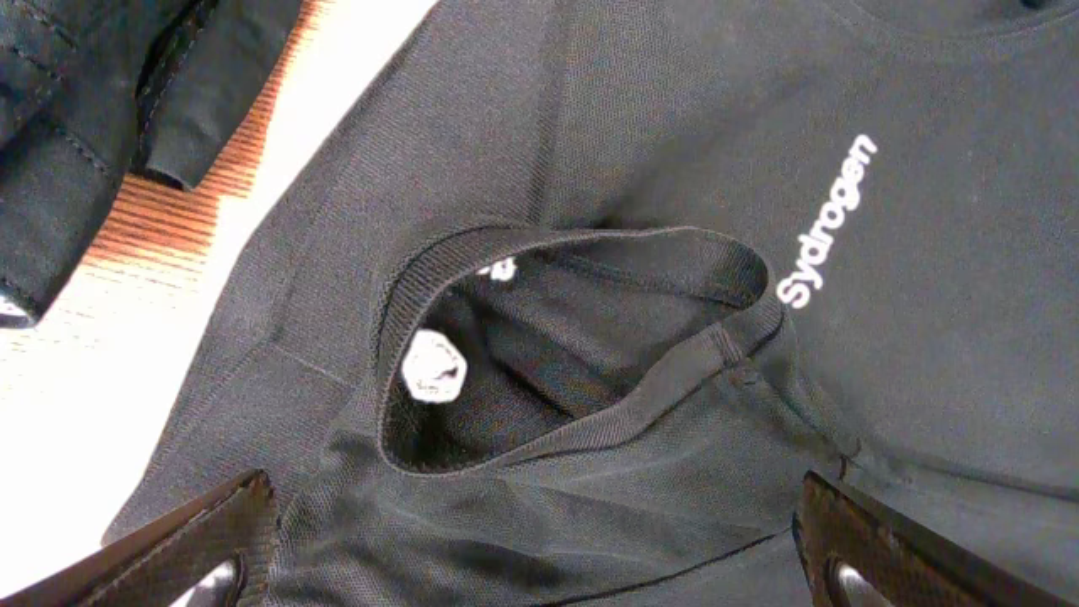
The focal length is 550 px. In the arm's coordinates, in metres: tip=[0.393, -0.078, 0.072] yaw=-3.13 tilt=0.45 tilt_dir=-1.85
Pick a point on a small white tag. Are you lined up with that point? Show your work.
Small white tag: pixel (435, 365)
Spot straight below the gripper: (509, 422)
Gap right in the image ≈ -0.019 m
Gap up in the image ≈ 0.017 m
Image right, in the arm's axes = (cos(yaw), sin(yaw)) = (cos(-3.13), sin(-3.13)) = (-1.000, -0.012)
Image up, in the arm's axes = (-sin(yaw), cos(yaw)) = (0.012, -1.000)
Move = gap right · image right + gap up · image up = -0.019 · (-1.000, -0.012) + 0.017 · (0.012, -1.000) = (0.019, -0.017) m
Target = tip + move = (0.393, -0.078) + (0.019, -0.017) = (0.412, -0.095) m
Length of the move = √(0.019² + (-0.017)²) = 0.025 m
Lined up (within 0.02 m)? 0.025 ≥ 0.02, so no
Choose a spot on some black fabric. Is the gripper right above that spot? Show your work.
Black fabric: pixel (132, 76)
Spot straight below the gripper: (509, 422)
Gap right in the image ≈ -0.092 m
Gap up in the image ≈ 0.087 m
Image right, in the arm's axes = (cos(yaw), sin(yaw)) = (cos(-3.13), sin(-3.13)) = (-1.000, -0.012)
Image up, in the arm's axes = (-sin(yaw), cos(yaw)) = (0.012, -1.000)
Move = gap right · image right + gap up · image up = -0.092 · (-1.000, -0.012) + 0.087 · (0.012, -1.000) = (0.093, -0.086) m
Target = tip + move = (0.393, -0.078) + (0.093, -0.086) = (0.486, -0.164) m
Length of the move = √(0.093² + (-0.086)²) = 0.127 m
Lined up (within 0.02 m)? 0.127 ≥ 0.02, so no
